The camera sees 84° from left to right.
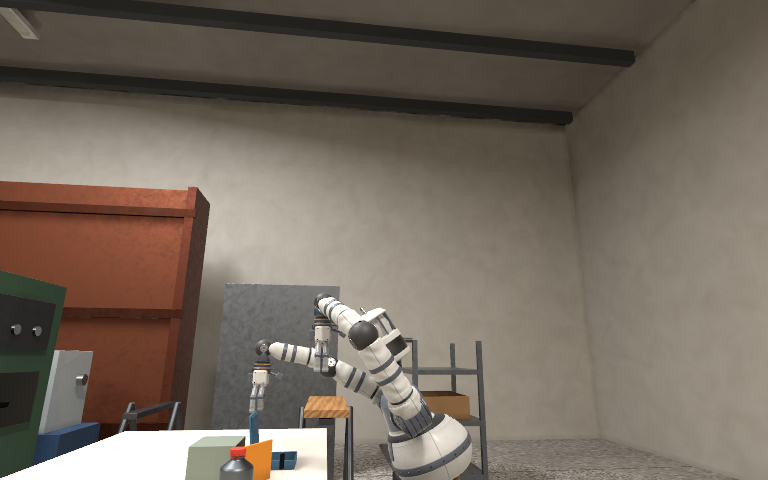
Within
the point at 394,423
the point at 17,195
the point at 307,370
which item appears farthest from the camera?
the point at 17,195

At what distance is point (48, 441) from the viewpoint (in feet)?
11.171

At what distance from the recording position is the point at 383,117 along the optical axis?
731.3 cm

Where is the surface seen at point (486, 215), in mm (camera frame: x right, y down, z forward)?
(1693, -405, 7090)

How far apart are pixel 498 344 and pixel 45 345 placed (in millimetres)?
5494

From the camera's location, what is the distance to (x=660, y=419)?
5292mm

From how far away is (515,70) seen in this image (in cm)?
626.4

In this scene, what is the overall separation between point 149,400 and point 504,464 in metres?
3.900

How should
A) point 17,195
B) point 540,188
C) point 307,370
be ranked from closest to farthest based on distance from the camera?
point 307,370
point 17,195
point 540,188

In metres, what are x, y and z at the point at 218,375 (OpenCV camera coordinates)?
(-1.652, 1.353, 4.286)

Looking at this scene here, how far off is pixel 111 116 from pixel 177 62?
1.545 m

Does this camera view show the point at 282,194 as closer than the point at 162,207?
No

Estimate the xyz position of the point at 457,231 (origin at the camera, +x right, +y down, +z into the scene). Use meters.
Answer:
(1.190, -0.138, 6.951)

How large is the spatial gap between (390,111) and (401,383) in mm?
6601

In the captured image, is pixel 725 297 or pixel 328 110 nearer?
pixel 725 297

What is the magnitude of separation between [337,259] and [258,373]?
16.224 ft

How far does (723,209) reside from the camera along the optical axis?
4.551 meters

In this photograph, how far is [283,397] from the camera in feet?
14.144

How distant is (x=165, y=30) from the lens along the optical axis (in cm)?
552.7

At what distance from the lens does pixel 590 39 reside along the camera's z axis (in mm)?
5645

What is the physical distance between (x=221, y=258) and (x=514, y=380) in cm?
473.8

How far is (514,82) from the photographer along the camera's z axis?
6539 mm
